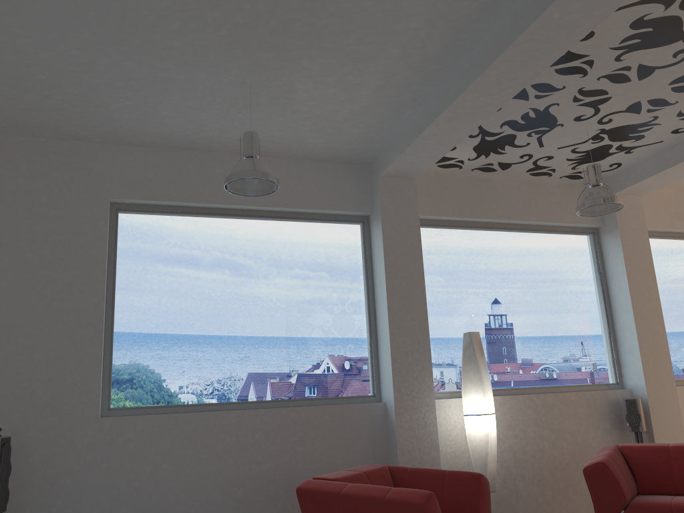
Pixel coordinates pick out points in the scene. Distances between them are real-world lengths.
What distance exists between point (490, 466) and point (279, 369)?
2001 mm

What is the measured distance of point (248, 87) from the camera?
4.35m

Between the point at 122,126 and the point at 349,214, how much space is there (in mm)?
2197

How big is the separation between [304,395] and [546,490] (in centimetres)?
253

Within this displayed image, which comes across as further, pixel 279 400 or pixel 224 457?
pixel 279 400

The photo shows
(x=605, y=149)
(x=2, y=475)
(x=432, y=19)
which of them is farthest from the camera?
(x=605, y=149)

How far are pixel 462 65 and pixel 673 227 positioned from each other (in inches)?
168

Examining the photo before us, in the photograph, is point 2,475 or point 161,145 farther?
point 161,145

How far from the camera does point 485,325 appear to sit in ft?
19.8

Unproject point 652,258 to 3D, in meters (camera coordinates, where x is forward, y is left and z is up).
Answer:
(6.52, -3.41, -0.02)

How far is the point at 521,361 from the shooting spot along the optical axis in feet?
19.9

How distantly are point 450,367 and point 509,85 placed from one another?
2822 mm

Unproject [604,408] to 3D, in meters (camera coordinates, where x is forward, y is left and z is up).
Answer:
(6.08, -2.70, -1.56)

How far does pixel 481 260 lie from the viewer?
6202 mm

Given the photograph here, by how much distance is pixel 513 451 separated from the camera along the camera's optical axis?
5.64 meters

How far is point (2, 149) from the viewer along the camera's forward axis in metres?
4.86

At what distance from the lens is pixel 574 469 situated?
5801 millimetres

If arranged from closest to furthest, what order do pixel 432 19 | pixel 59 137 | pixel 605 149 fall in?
pixel 432 19, pixel 59 137, pixel 605 149

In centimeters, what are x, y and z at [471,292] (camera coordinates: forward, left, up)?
(607, -132, -37)

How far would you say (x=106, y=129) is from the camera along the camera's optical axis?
4880 mm

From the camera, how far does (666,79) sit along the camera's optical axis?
456 cm

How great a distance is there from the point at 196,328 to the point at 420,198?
254 centimetres

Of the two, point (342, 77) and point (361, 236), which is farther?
point (361, 236)
